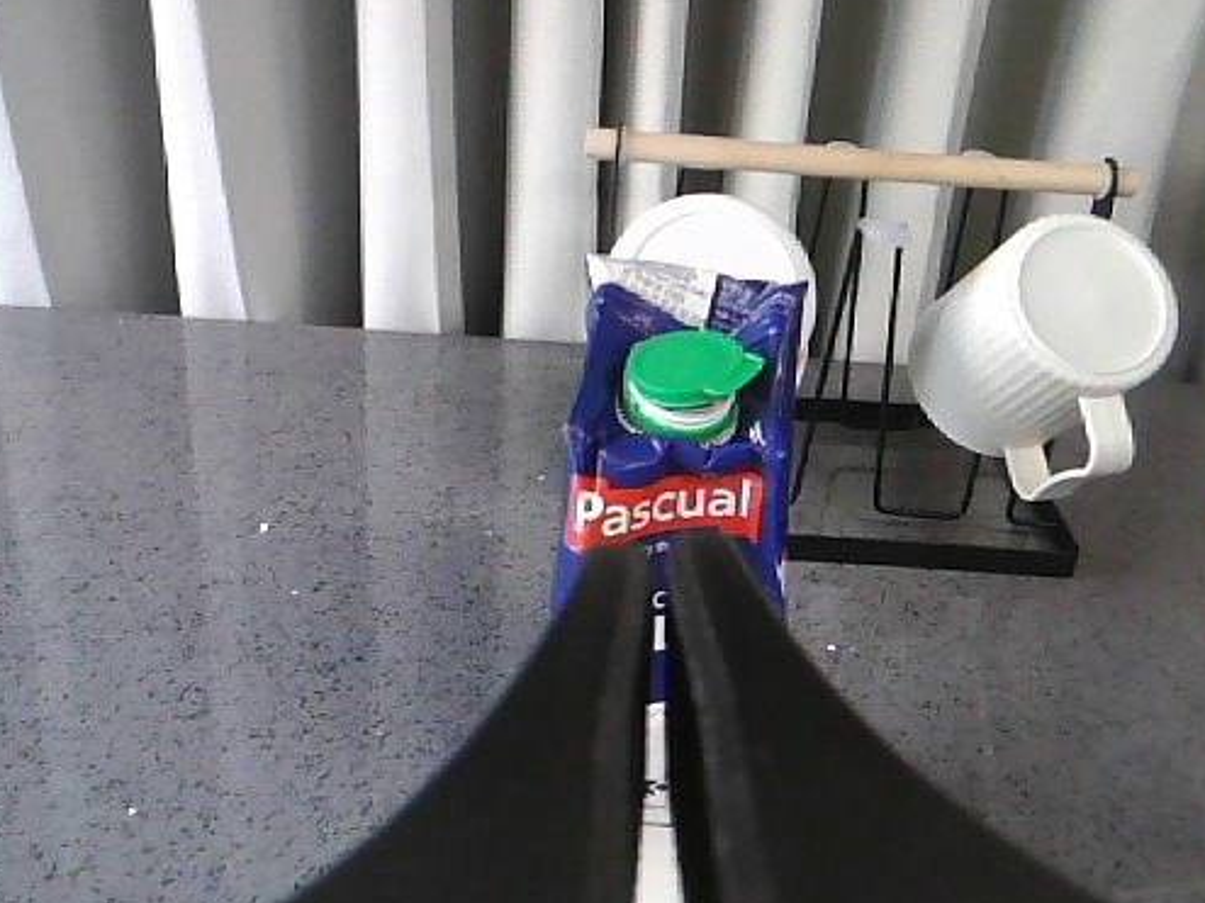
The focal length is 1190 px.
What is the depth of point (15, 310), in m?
0.699
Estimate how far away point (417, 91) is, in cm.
64.9
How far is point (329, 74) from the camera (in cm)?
67.6
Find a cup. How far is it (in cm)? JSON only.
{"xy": [1060, 322], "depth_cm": 46.8}
